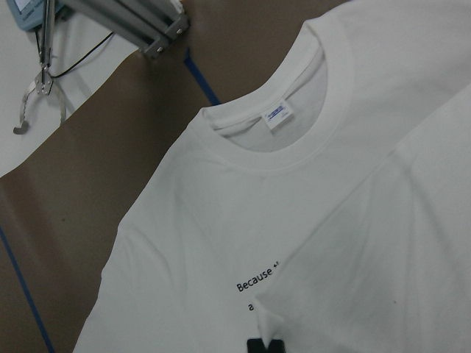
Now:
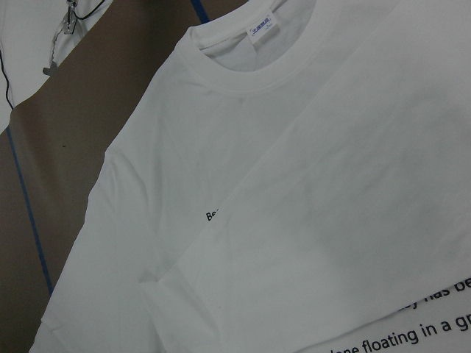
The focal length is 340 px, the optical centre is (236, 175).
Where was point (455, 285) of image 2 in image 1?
out of view
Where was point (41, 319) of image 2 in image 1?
out of view
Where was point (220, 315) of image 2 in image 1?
out of view
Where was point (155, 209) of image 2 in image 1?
[179, 282]
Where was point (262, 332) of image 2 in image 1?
out of view
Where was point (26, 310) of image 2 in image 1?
out of view
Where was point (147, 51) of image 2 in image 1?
[156, 127]
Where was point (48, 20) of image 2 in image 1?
[14, 78]
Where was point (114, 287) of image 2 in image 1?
out of view
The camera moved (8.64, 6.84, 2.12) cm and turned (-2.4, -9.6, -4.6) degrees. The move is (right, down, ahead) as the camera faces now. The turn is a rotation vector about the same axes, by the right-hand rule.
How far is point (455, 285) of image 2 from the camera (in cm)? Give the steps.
Match in image 1: out of view, so can't triangulate
Estimated depth ~ 24.7 cm
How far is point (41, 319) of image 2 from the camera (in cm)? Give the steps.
Match in image 1: out of view, so can't triangulate
Estimated depth ~ 50.0 cm
